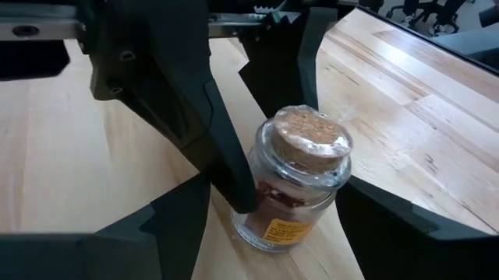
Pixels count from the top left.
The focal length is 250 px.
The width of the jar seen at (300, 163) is 37mm.
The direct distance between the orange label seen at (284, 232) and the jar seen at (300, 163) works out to 37mm.
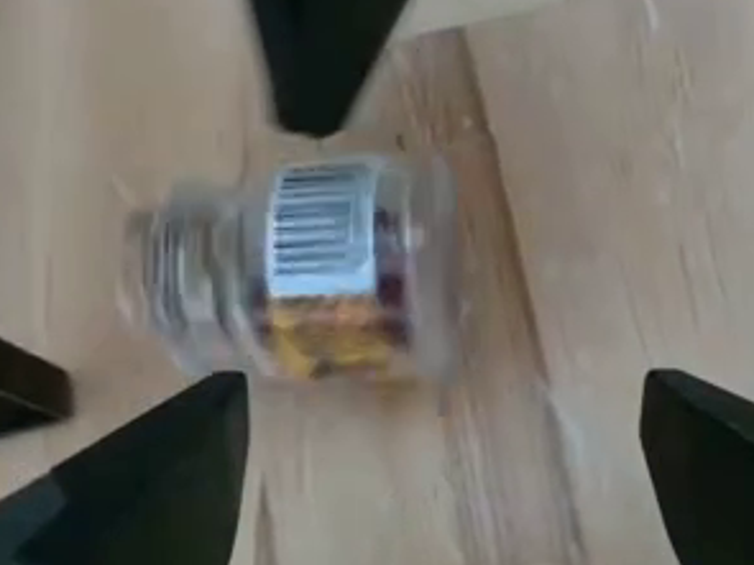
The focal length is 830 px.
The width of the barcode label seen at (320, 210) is 17mm.
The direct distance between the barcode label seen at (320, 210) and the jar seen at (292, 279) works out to 12mm.
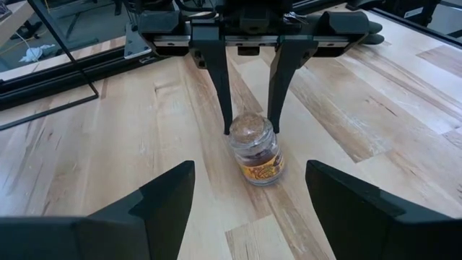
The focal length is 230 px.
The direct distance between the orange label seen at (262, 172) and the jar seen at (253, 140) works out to 33mm.
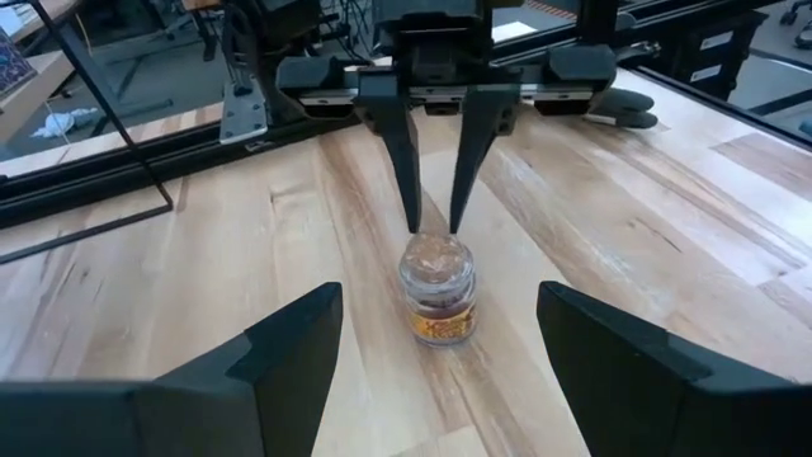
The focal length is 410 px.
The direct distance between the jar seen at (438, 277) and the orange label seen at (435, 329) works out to 36mm.
